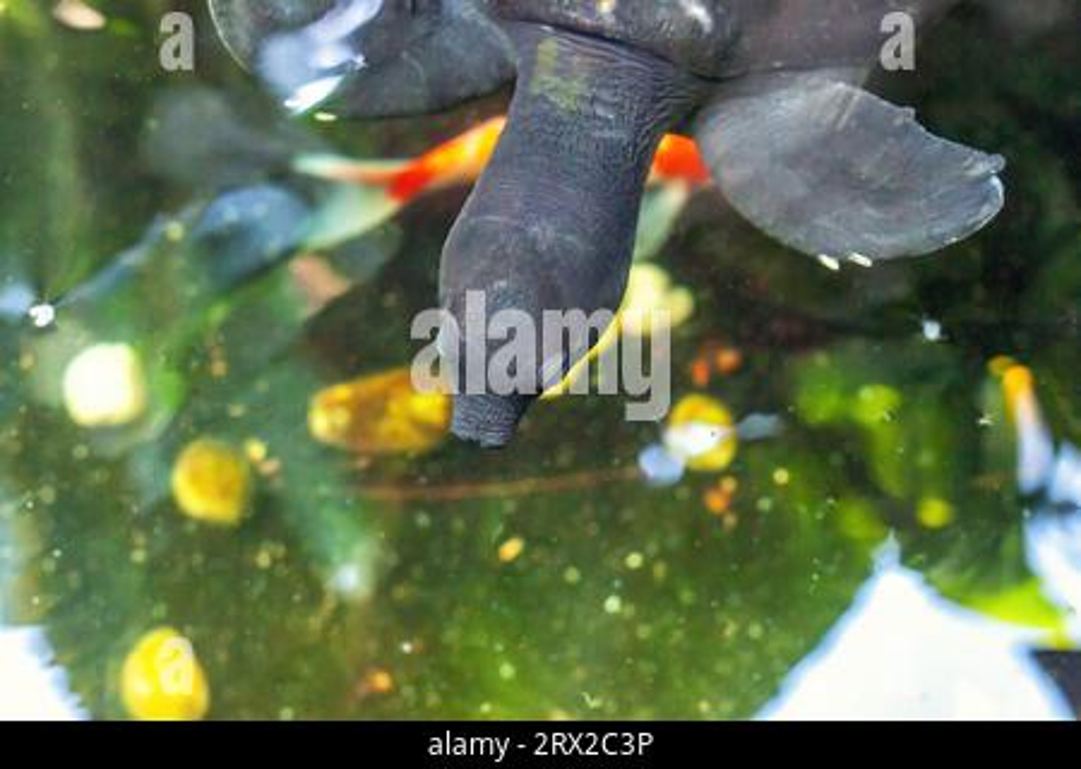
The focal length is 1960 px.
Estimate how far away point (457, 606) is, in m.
0.846
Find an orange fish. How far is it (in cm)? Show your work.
Position in the image: (472, 167)
Opposite edges: (299, 167), (702, 162)
Size in the image = sqrt((702 - 299)**2 + (167 - 162)**2) = 403 px
Real size ~ 18.0 cm
Depth = focal length * real size / size in the image = 1960 * 18.0 / 403 = 87.5 cm
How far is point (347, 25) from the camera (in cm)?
75.6
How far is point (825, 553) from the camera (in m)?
0.835
